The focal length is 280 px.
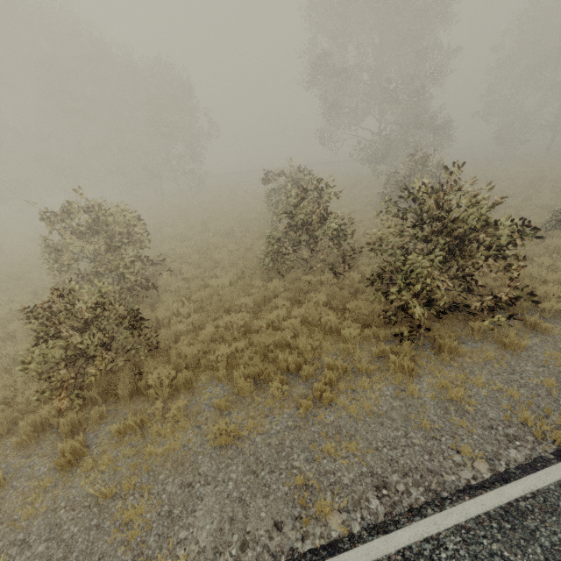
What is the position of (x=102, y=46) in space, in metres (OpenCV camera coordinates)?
(-15.19, -19.99, 24.00)

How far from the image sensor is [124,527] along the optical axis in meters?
3.92

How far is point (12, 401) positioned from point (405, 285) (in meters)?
9.17

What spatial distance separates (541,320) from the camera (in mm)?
6562

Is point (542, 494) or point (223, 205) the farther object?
point (223, 205)

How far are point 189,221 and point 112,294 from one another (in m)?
12.8

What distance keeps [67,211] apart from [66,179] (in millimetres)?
22081

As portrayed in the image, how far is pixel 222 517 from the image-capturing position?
12.9ft

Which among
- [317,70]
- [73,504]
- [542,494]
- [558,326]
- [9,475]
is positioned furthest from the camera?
[317,70]

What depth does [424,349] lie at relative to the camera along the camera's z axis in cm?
650

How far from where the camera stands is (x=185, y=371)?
252 inches

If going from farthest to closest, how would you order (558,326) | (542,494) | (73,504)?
1. (558,326)
2. (73,504)
3. (542,494)

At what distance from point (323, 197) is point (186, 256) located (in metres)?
7.04

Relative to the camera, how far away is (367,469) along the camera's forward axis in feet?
14.1

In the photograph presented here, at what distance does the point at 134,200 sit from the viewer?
30.6 m

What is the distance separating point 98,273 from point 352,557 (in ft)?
31.5

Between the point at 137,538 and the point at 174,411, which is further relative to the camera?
the point at 174,411

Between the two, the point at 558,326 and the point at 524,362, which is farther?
the point at 558,326

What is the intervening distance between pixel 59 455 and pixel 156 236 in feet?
43.0

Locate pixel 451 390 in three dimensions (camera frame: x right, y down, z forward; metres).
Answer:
(3.24, 2.08, 5.30)

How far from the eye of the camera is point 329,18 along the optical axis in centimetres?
2295

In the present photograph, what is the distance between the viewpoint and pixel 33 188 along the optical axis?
26578 mm

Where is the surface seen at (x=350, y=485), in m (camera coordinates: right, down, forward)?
(1.03, 3.02, 4.13)
